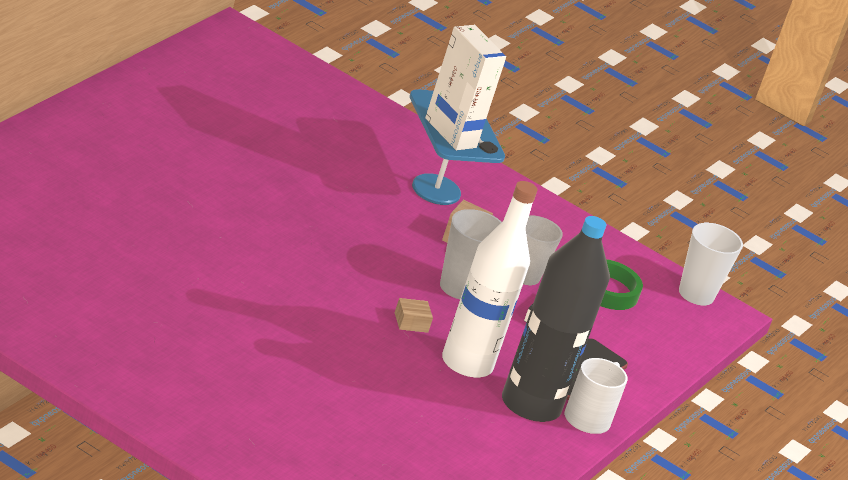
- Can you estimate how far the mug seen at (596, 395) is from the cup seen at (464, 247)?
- 0.32 m.
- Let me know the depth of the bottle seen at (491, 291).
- 4.54 m.
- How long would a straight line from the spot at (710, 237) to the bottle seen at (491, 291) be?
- 0.53 m.
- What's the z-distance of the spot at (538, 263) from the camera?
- 4.82 m.
